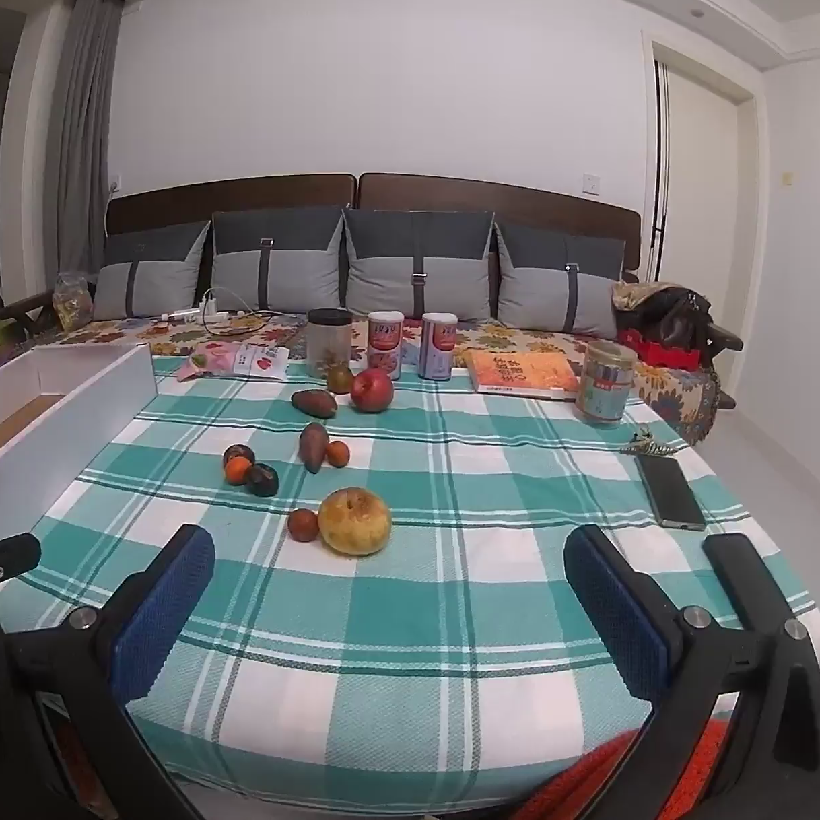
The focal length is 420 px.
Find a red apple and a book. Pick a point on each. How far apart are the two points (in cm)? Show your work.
Red apple: at (371, 392), depth ≈ 61.8 cm
Book: at (528, 374), depth ≈ 75.4 cm
Offset across the image ≈ 29.4 cm
Depth offset = 75.4 - 61.8 = 13.6 cm
Straight-line distance = √(offset across the image² + depth offset²) = √(29.4² + 13.6²) = 32.4 cm
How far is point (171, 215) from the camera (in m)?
1.55
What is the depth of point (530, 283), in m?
1.47
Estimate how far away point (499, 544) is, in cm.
38.7
